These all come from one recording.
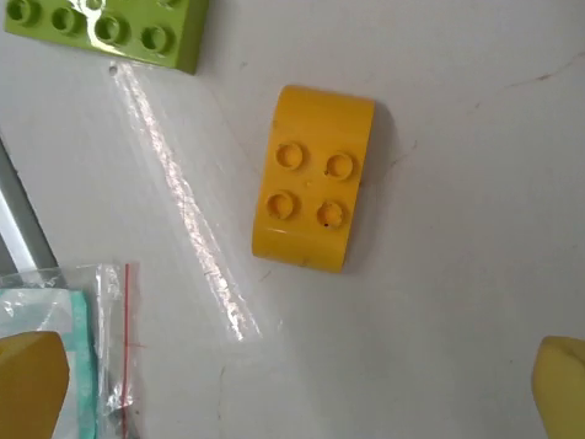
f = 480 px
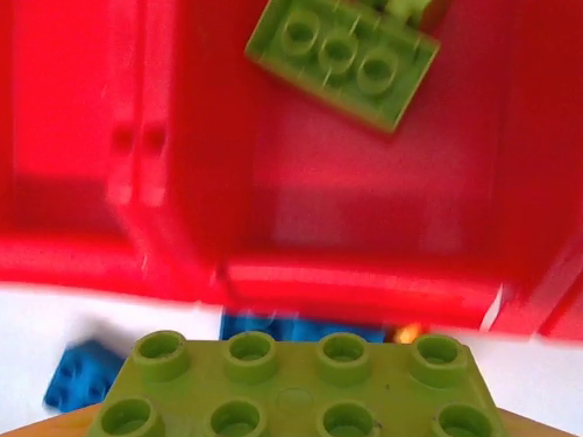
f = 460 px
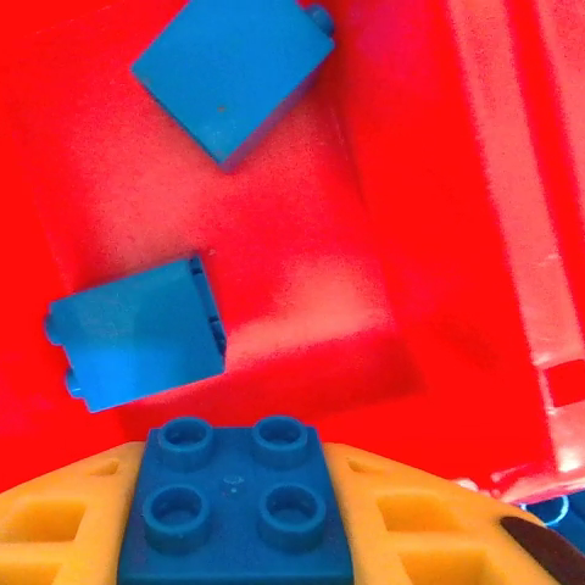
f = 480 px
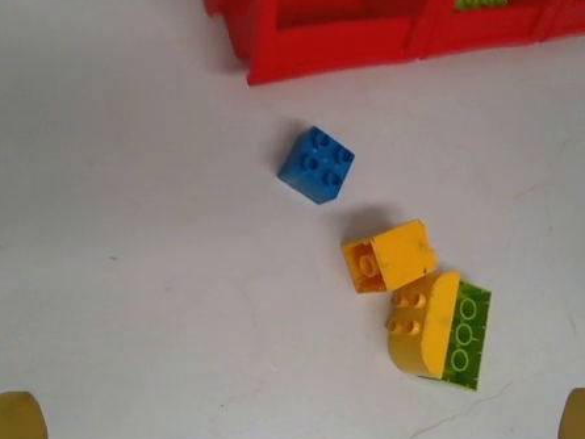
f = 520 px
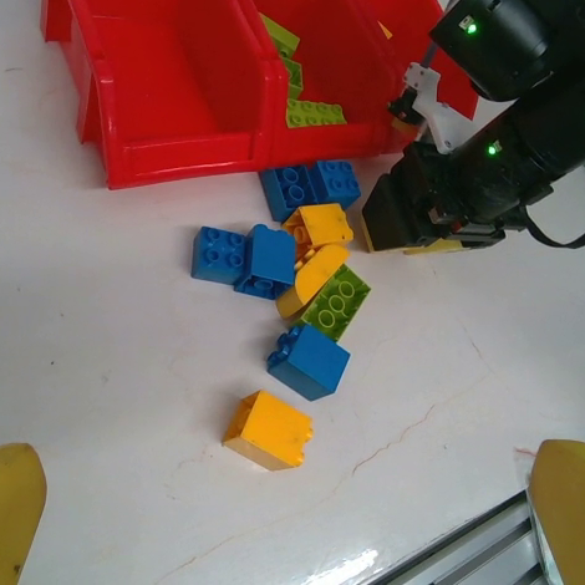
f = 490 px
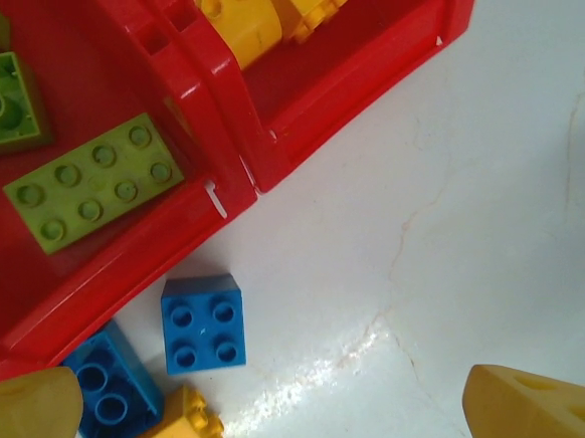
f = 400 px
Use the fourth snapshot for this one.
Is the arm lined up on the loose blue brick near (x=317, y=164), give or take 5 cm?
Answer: yes
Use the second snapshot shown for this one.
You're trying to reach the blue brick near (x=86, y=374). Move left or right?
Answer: Left, that's it.
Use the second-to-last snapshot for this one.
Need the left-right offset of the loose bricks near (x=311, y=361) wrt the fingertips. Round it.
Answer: 2 cm right, approximately.
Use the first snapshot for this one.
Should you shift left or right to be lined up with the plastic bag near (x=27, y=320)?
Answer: That's left.
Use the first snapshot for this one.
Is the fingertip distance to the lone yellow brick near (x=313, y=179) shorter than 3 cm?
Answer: no
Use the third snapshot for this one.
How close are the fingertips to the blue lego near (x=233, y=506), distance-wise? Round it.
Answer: 3 cm.
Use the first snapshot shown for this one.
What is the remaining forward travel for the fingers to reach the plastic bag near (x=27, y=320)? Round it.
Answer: About 8 cm, forward only.
